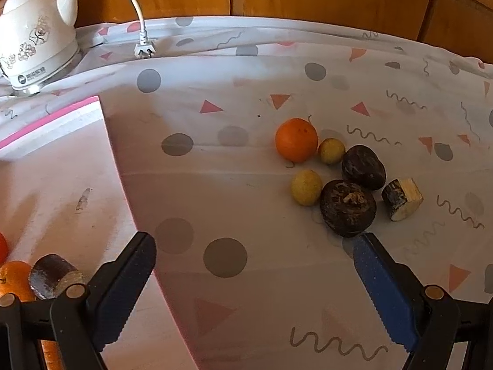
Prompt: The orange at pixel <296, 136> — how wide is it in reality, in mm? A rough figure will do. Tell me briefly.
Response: That'd be about 39 mm.

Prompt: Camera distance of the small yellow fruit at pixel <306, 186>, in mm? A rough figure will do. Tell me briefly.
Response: Roughly 208 mm.

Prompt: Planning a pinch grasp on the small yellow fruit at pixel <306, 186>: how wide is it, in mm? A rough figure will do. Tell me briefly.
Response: Close to 25 mm.

